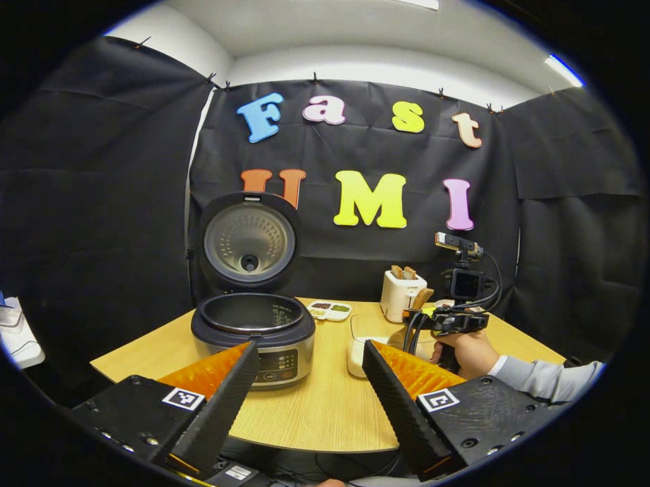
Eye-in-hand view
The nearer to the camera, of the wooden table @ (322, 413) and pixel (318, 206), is the wooden table @ (322, 413).
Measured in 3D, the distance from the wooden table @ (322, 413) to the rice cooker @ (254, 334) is 19 centimetres.
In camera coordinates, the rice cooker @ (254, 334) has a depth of 31 centimetres.
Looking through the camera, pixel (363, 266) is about 96 centimetres away.
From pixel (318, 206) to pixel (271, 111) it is 63 centimetres.
